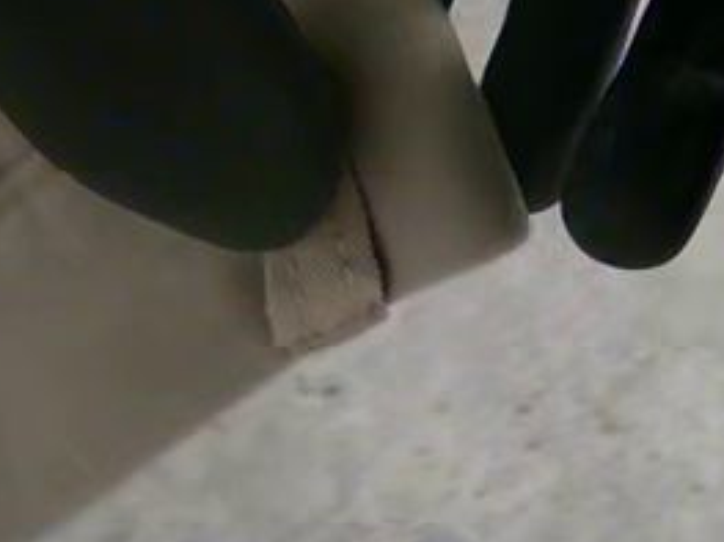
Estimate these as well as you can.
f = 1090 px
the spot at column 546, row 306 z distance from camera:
62.3 centimetres
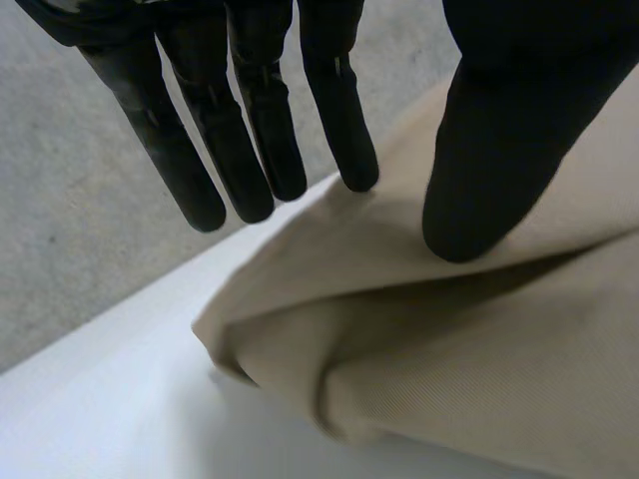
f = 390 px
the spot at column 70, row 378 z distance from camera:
34.5 centimetres
